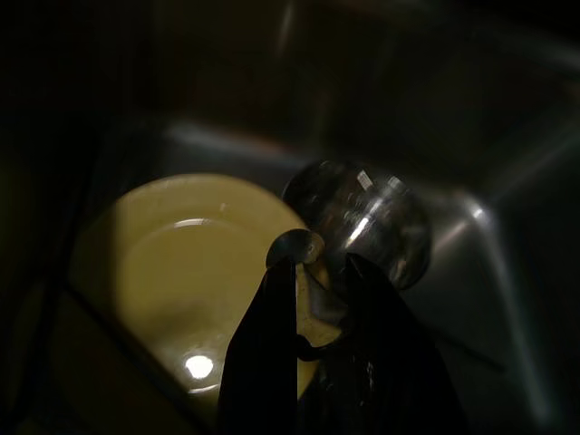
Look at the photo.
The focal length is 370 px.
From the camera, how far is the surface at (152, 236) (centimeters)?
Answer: 26.2 centimeters.
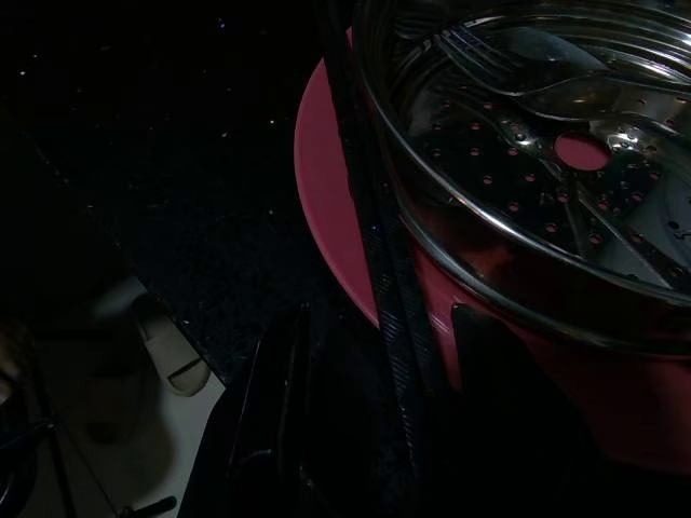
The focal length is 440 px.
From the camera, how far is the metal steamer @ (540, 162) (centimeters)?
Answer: 14.8 centimeters.
